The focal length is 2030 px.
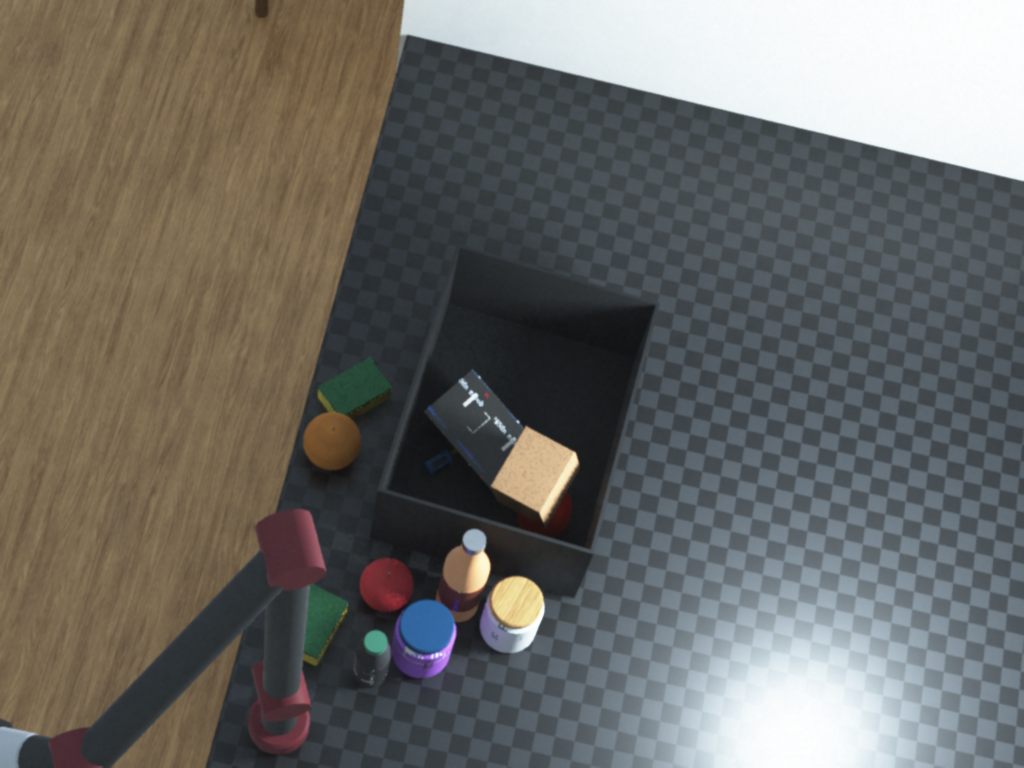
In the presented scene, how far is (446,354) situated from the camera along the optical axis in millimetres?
2990

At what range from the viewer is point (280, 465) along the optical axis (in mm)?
3882

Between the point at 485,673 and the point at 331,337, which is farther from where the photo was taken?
the point at 331,337

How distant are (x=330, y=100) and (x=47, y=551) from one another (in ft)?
3.753

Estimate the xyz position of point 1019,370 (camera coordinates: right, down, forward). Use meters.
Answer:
(0.776, -0.021, 3.102)

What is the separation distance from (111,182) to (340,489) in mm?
1467

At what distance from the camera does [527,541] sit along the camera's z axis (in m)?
2.718

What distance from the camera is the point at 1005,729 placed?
284.2 centimetres

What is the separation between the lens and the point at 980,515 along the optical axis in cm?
298.5

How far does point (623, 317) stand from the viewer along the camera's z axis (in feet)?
9.618

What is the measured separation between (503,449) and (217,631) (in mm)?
783

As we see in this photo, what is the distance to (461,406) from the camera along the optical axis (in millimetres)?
2855

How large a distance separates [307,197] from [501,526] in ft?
5.288

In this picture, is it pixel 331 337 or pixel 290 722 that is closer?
pixel 290 722

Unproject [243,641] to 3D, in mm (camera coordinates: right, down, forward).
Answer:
(-365, 350, 2762)

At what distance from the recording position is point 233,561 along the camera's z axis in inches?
149.03

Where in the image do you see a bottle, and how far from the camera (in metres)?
(464, 576), 2.675 metres
